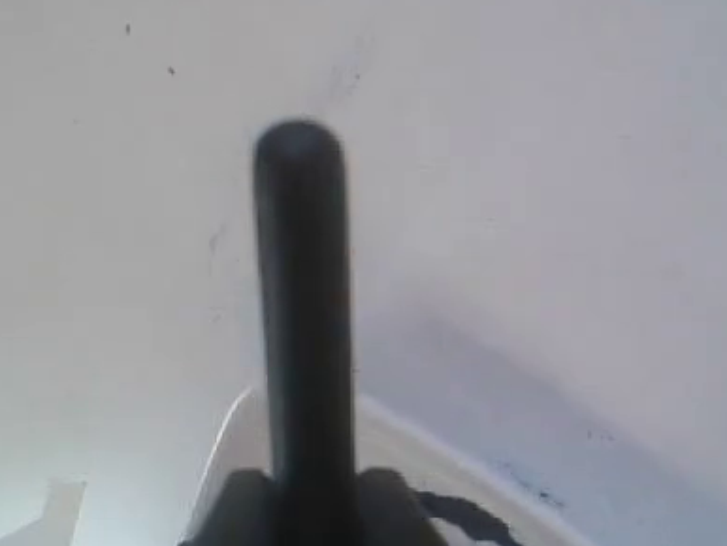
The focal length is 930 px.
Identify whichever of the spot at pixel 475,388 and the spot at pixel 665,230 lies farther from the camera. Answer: the spot at pixel 475,388
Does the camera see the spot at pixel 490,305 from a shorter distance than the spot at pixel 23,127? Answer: yes
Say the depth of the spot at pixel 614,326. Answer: about 19.6 cm
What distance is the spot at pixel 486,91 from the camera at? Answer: about 20.3 cm
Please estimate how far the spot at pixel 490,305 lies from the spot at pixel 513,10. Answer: about 6.4 cm
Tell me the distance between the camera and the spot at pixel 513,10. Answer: about 19.5 cm
